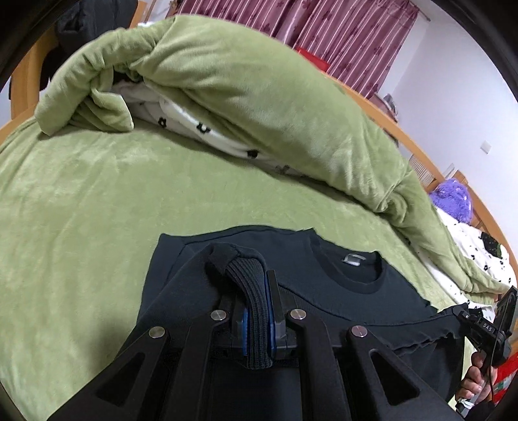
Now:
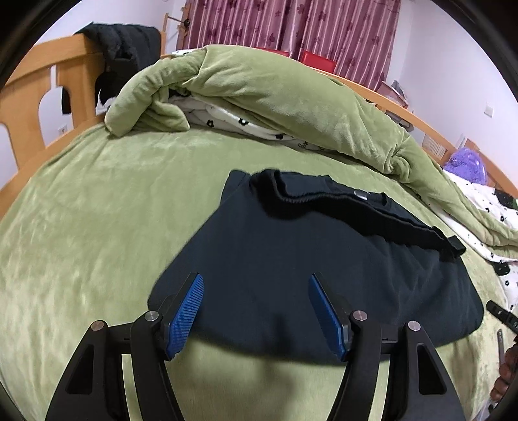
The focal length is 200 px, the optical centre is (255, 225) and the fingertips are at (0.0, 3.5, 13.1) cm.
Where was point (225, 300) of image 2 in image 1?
out of view
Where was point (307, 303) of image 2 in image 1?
out of view
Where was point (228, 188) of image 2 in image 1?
[154, 274]
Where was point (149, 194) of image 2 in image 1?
[50, 259]
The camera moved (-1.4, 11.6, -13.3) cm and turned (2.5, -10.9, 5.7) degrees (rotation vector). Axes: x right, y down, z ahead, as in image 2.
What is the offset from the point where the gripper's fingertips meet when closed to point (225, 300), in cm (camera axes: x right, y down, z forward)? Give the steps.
Same point in image 1: out of view, so can't triangulate
Estimated depth ≈ 17.3 cm
Right of the camera ≈ -2.8 cm
Down from the camera ≈ 6.9 cm
From the fingertips = (right, down, depth) - fingertips = (-2.8, 6.9, 17.3) - (0.0, 3.5, 13.1) = (-2.8, 3.4, 4.2) cm
If I closed now, would that point be between the fingertips? no
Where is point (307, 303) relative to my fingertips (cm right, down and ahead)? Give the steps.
Same point in image 1: out of view, so can't triangulate
Estimated depth ≈ 18.8 cm
Right of the camera ≈ 5.3 cm
Down from the camera ≈ 8.0 cm
From the fingertips = (right, down, depth) - fingertips = (5.3, 8.0, 18.8) - (0.0, 3.5, 13.1) = (5.3, 4.5, 5.7) cm
If I closed now, would that point be between the fingertips? no
